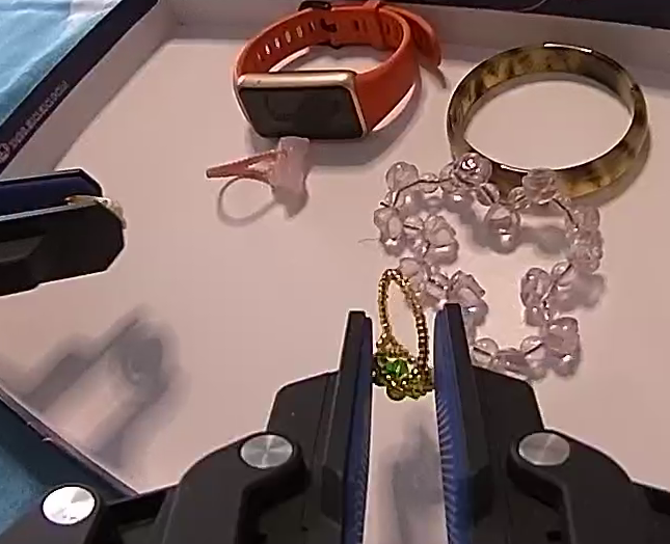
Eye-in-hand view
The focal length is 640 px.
Question: For this image, is pixel <152, 250> less than 40 centimetres away from the camera? Return JSON.
Answer: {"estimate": true}

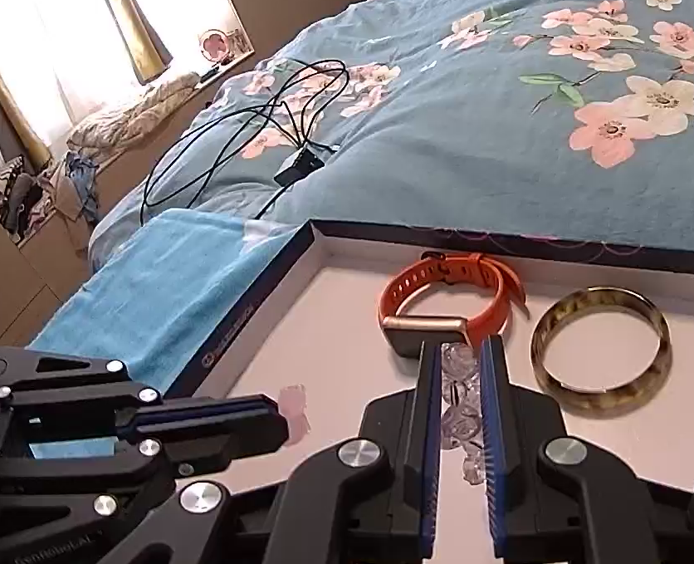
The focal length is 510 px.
Question: For this image, is pixel <535, 46> less than 130 centimetres away from the camera? Return JSON.
Answer: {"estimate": true}

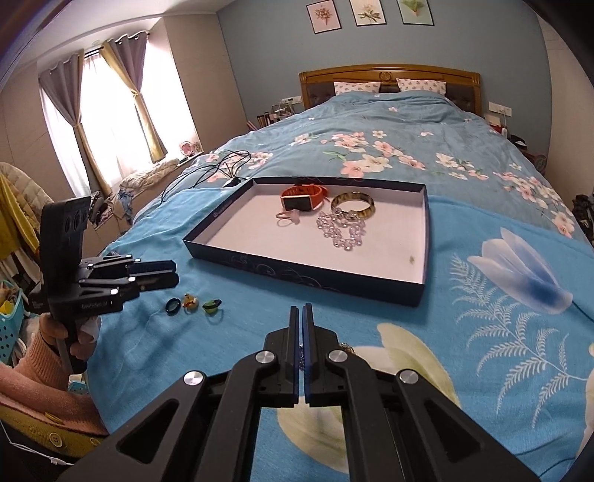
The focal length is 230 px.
Question: For this image, is pixel <450, 306> less than 7.5 centimetres away from the camera? Return JSON.
Answer: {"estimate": false}

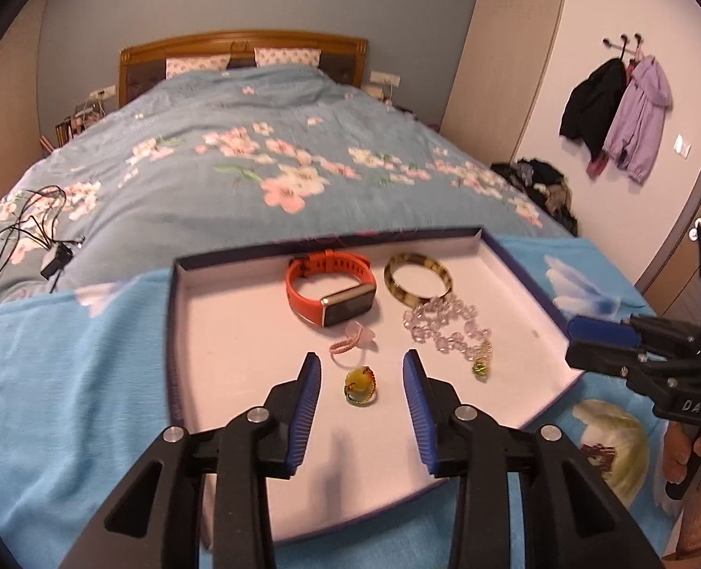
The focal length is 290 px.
Question: For this image, is pixel <489, 111> less than 300 centimetres away from the camera? Return JSON.
Answer: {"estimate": true}

